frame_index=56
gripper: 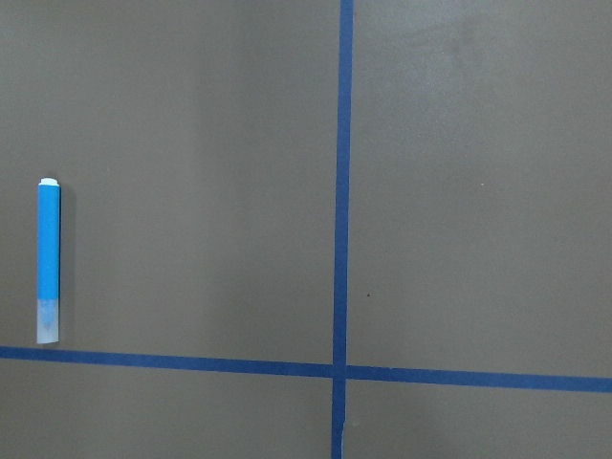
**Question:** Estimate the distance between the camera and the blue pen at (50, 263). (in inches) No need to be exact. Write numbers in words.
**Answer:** fourteen inches

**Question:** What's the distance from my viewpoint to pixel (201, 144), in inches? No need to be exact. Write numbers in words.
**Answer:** fourteen inches

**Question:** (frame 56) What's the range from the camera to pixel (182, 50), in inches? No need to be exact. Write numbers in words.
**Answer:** fourteen inches

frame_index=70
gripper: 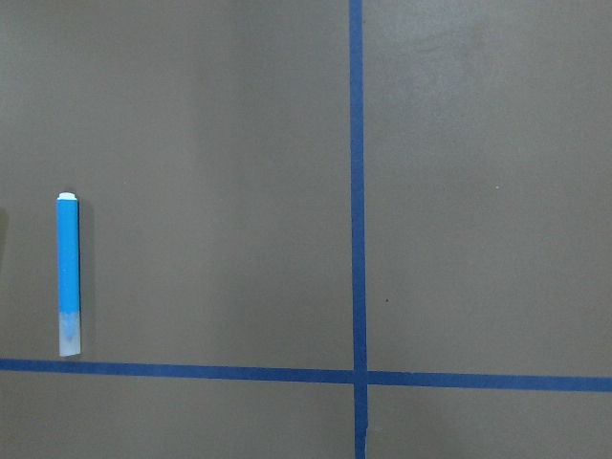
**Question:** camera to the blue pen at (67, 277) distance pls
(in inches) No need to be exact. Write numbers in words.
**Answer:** fourteen inches

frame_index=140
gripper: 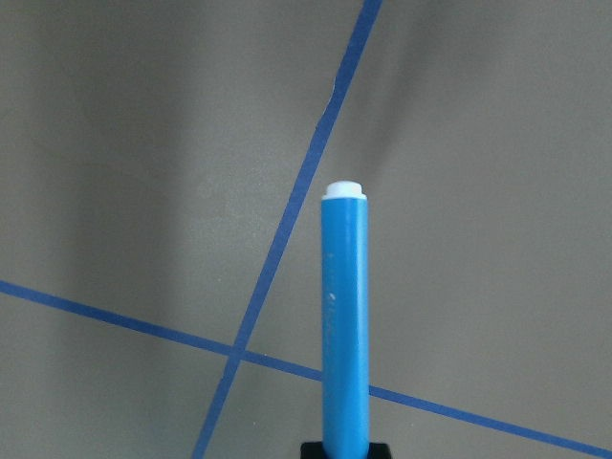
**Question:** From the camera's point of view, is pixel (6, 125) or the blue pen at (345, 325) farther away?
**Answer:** pixel (6, 125)

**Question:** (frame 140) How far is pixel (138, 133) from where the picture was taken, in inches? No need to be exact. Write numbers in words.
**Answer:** eleven inches

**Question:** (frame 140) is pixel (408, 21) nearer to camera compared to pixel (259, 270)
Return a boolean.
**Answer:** true

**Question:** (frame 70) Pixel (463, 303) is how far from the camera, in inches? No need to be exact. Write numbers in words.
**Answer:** thirteen inches

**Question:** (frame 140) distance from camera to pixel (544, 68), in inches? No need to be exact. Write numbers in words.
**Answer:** eleven inches

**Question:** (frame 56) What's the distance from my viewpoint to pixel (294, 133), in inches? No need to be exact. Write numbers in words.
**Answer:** thirteen inches

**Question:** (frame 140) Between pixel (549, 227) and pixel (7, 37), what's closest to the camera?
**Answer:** pixel (7, 37)

